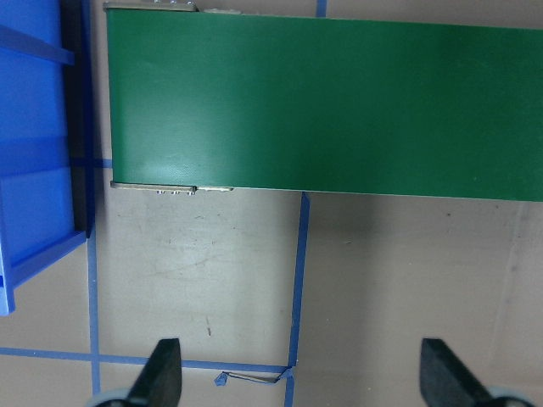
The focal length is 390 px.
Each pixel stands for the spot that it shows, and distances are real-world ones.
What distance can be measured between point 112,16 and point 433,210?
1.217 ft

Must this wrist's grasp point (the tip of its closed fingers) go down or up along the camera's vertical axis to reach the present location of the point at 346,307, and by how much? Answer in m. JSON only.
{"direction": "down", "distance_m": 0.063}

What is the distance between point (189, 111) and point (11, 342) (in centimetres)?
37.1

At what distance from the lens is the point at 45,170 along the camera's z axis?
38.0 cm

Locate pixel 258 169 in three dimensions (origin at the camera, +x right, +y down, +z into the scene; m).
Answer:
(-0.014, -0.033, 0.359)

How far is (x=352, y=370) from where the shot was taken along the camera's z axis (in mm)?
479

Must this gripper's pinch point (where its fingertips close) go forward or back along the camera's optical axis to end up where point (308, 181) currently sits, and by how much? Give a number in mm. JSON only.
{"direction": "forward", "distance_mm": 201}

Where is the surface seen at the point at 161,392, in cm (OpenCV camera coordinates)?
(-3.4, 5.7, 12.0)

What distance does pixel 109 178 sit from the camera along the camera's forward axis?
0.433m

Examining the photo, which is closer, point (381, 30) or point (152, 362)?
point (152, 362)

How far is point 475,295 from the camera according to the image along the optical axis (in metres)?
0.458

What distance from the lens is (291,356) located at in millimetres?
476

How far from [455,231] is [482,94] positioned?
16.1cm

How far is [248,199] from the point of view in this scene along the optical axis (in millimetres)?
437

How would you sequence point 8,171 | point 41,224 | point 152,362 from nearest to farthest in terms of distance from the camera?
point 152,362 → point 8,171 → point 41,224

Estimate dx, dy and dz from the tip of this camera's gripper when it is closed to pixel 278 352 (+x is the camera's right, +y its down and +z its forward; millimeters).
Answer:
(-6, 120, 315)

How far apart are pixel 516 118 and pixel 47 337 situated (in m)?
0.558

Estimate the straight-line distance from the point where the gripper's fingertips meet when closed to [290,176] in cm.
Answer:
21.7

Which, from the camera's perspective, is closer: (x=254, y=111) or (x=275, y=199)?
(x=254, y=111)

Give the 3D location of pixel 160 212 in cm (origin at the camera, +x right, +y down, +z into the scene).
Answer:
(-12.6, 0.8, 44.1)

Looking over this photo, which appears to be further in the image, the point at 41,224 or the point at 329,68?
the point at 41,224

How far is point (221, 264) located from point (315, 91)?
0.222 m

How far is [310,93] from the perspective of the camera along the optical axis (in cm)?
34.7

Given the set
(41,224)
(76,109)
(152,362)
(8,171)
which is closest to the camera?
(152,362)

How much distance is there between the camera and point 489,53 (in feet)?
1.108

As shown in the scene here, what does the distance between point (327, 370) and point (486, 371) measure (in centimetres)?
19.5

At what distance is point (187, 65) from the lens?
1.127 feet
